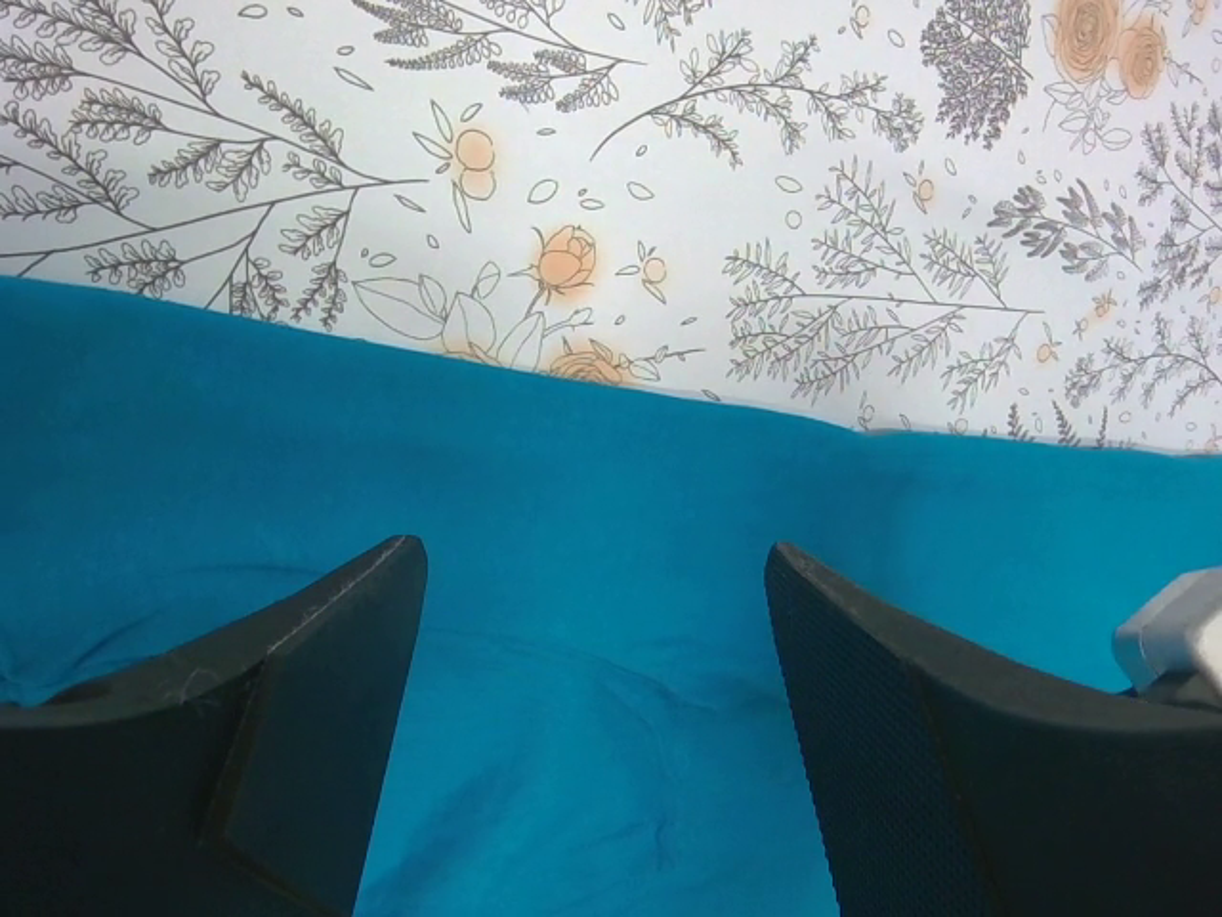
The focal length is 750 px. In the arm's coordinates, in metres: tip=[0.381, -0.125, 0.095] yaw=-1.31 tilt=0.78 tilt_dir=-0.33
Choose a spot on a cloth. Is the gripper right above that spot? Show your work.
Cloth: pixel (596, 763)
Spot straight below the gripper: (469, 473)
Offset right in the picture ≈ 0.042 m
Offset up in the picture ≈ -0.111 m
Picture right, in the arm's axes = (cos(yaw), sin(yaw)) = (cos(-1.31), sin(-1.31)) = (0.258, -0.966)
Picture up, in the arm's axes = (-sin(yaw), cos(yaw)) = (0.966, 0.258)
Move = offset right × picture right + offset up × picture up = 0.042 × (0.258, -0.966) + (-0.111) × (0.966, 0.258) = (-0.096, -0.069) m
Goal = tip + move = (0.381, -0.125) + (-0.096, -0.069) = (0.285, -0.194) m
Length of the move = √((-0.096)² + (-0.069)²) = 0.118 m
Lined up (within 0.02 m)? 0.118 ≥ 0.02, so no
